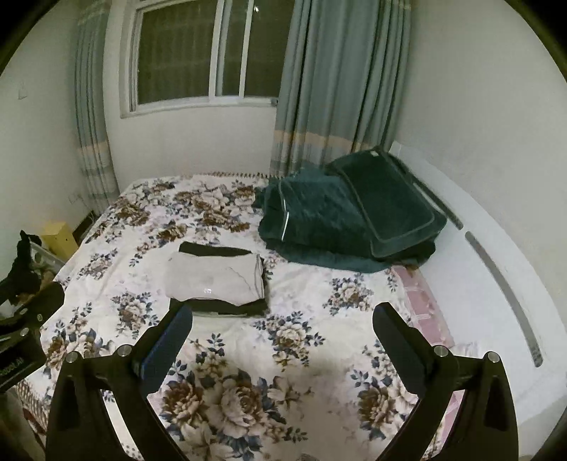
From the camera, how far is pixel <210, 141>?
Answer: 139.1 cm
how far behind pixel <243, 418>, depth-wise, is pixel <359, 281>?
Answer: 41.5 cm
For the log: distance between pixel <391, 109> and pixel <210, 141>?
Answer: 131.0 cm
Need depth of pixel <301, 421> from the camera.
Answer: 43.0 cm
What's the camera's distance to pixel <252, 273>?
Answer: 61.0 cm
camera to pixel <216, 299> distance pls
Answer: 57.9 cm
How far does pixel <391, 109> lie from the point of view of this shot?
Answer: 117.8 cm
need distance pixel <359, 281> to pixel <216, 299>
Answer: 55.9 cm
